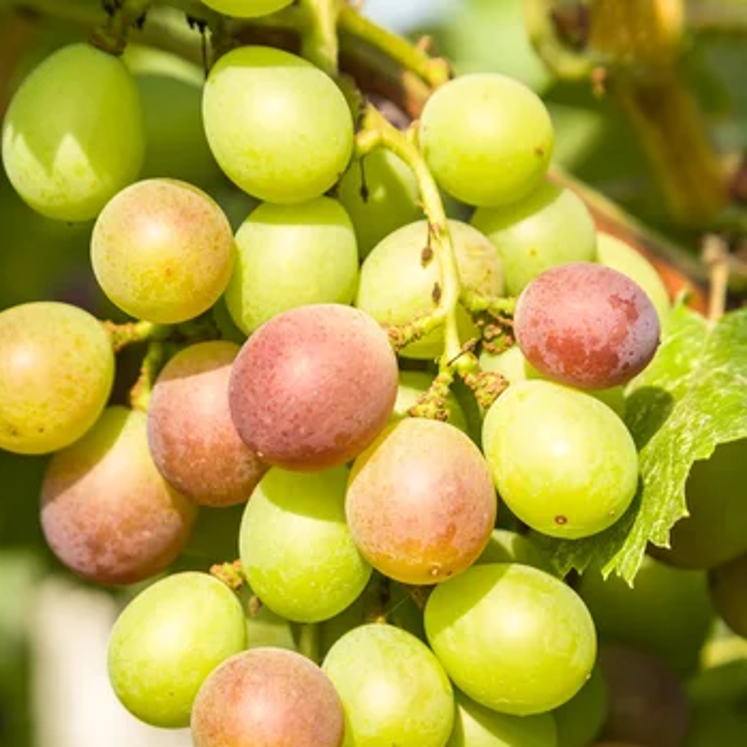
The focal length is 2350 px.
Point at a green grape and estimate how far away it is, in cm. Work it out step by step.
Location: (73, 133)
Endpoints: (54, 217), (93, 48)
Apparent size = sqrt((93 - 54)^2 + (217 - 48)^2) = 173 px
Actual size ≈ 2.0 cm
Distance from the camera = focal length * actual size / apparent size = 2350 * 2.0 / 173 = 27.2 cm
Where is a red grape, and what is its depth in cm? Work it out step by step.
Location: (313, 386)
Endpoints: (249, 446), (379, 326)
Apparent size = sqrt((379 - 249)^2 + (446 - 326)^2) = 177 px
Actual size ≈ 1.9 cm
Distance from the camera = focal length * actual size / apparent size = 2350 * 1.9 / 177 = 25.2 cm
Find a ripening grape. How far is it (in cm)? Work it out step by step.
Location: (114, 506)
Endpoints: (99, 420), (129, 583)
Apparent size = sqrt((129 - 99)^2 + (583 - 420)^2) = 166 px
Actual size ≈ 1.9 cm
Distance from the camera = focal length * actual size / apparent size = 2350 * 1.9 / 166 = 26.9 cm
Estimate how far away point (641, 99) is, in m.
0.353
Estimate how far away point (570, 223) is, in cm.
27.9
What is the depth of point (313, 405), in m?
0.245
